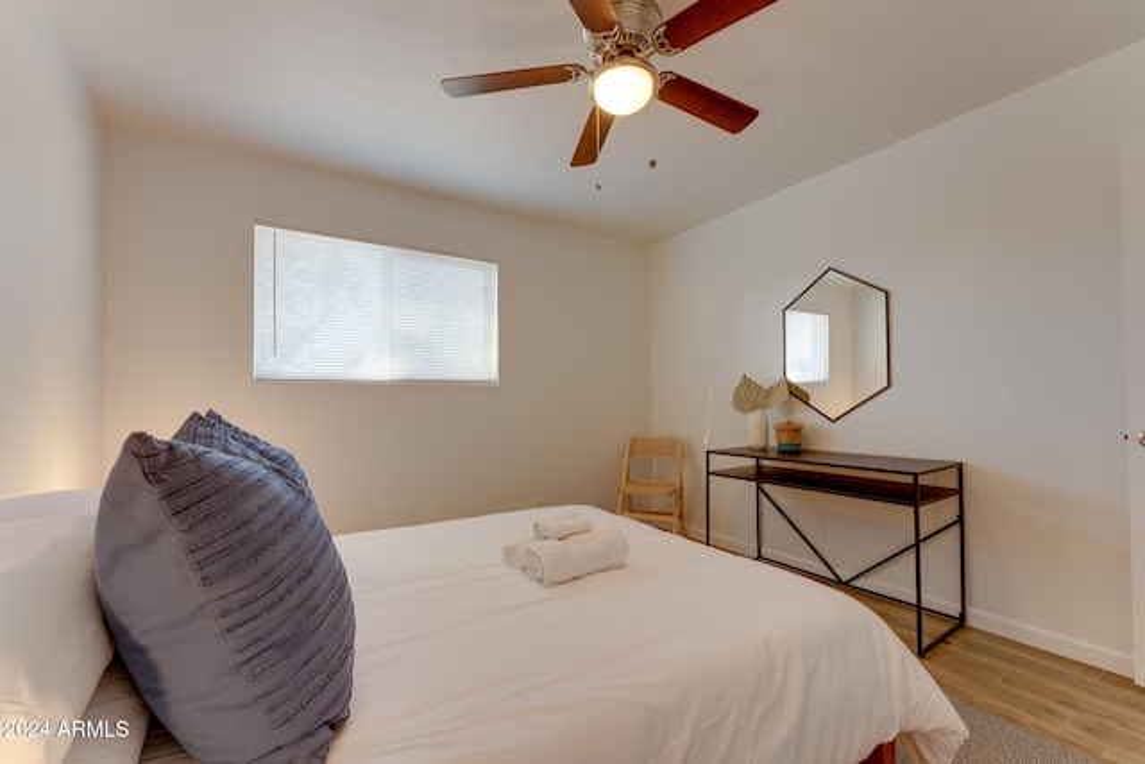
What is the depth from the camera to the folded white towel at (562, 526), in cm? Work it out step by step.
Edge pixels: (533, 532), (592, 524)
Actual span across the line of sight ~ 19.5 cm
Apparent span = sqrt((592 - 533)**2 + (532 - 524)**2) = 60 px
Focal length ~ 500 px
Depth = focal length * actual span / apparent span = 500 * 19.5 / 60 = 162.5 cm
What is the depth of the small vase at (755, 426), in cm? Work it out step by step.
Edge pixels: (756, 410), (759, 448)
Actual span across the line of sight ~ 24.6 cm
Apparent span = sqrt((759 - 756)**2 + (448 - 410)**2) = 38 px
Depth = focal length * actual span / apparent span = 500 * 24.6 / 38 = 323.7 cm
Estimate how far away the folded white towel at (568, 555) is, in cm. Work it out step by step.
Edge pixels: (522, 569), (628, 541)
Actual span across the line of sight ~ 32.6 cm
Apparent span = sqrt((628 - 522)**2 + (569 - 541)**2) = 110 px
Depth = focal length * actual span / apparent span = 500 * 32.6 / 110 = 148.2 cm
